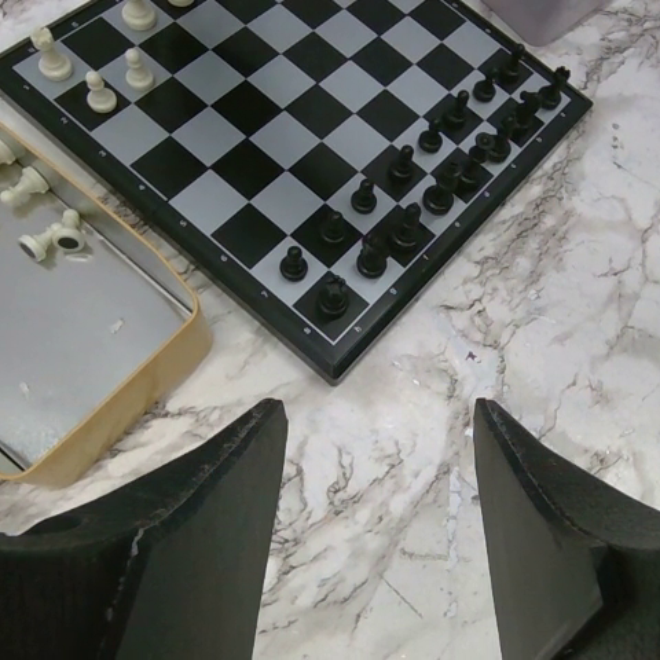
closest to fingertips? the board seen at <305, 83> / the shiny metal tray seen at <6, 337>
Use a full sentence.
If you compare the board and the shiny metal tray, the one nearest the gripper jaws is the shiny metal tray.

Should you shift left or right to be lined up with the white pawn seen at <99, 99>? Use a full sentence.
Measured against the claw, the white pawn seen at <99, 99> lies left.

Ignoring left-right and up-down, how far ahead of the fingers along the gripper's axis is the white pawn seen at <99, 99>? Use a full sentence.
Depth-wise, along the approach, the white pawn seen at <99, 99> lies in front of the fingers by 253 millimetres.

